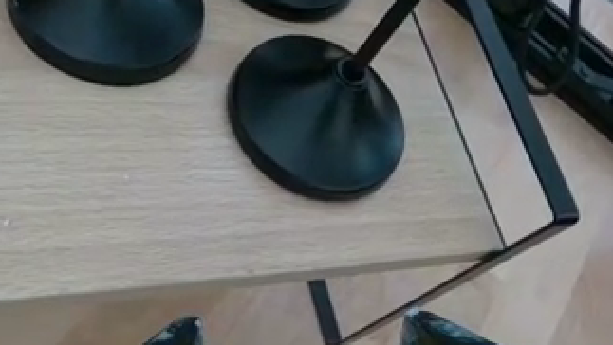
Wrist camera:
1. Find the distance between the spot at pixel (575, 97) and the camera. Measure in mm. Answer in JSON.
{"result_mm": 561}
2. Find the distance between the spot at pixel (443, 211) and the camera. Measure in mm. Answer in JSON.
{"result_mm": 241}
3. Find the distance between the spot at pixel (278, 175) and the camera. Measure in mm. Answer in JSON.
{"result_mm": 213}
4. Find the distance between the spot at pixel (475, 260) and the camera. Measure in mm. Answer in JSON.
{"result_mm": 243}
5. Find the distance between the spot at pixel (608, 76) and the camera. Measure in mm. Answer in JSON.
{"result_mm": 588}
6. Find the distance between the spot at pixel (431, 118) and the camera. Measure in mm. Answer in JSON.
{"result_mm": 263}
